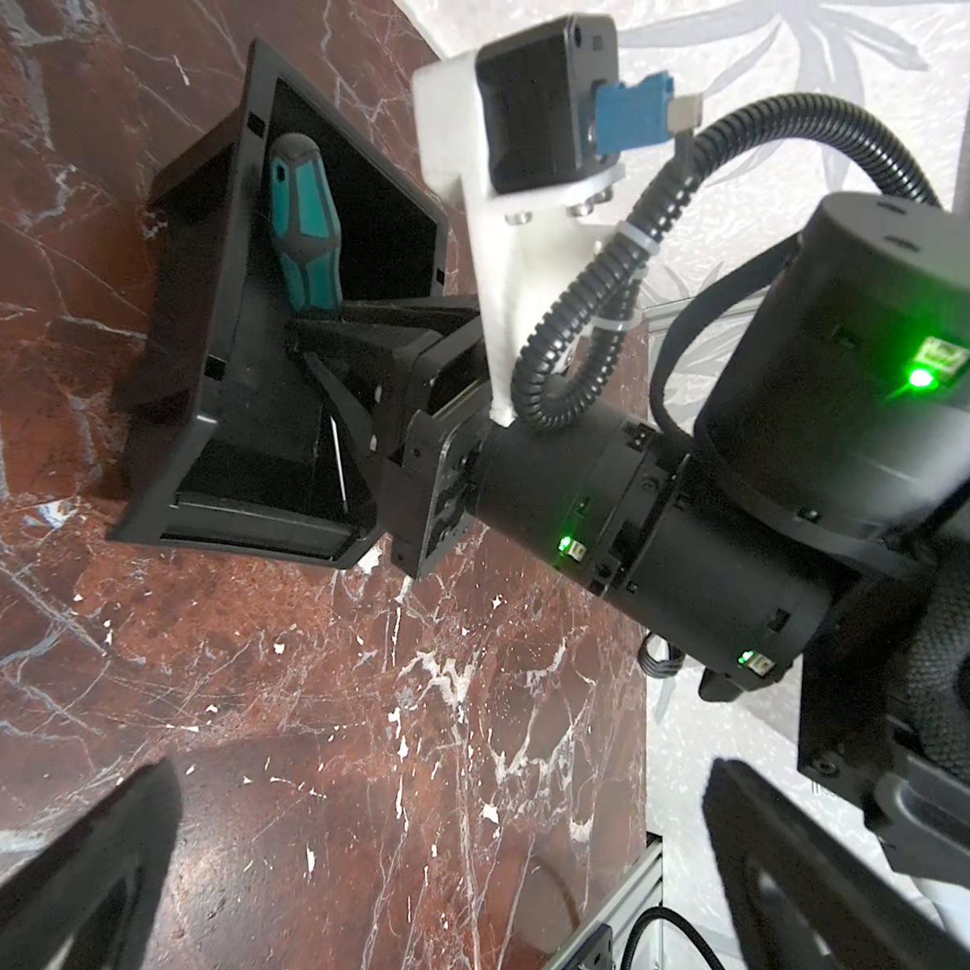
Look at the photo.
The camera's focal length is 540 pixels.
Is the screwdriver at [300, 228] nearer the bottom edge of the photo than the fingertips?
no
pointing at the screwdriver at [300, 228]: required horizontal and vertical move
1.9 inches left, then 3.0 inches up
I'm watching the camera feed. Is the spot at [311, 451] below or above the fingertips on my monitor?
above
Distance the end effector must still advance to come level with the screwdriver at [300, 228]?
6.1 inches
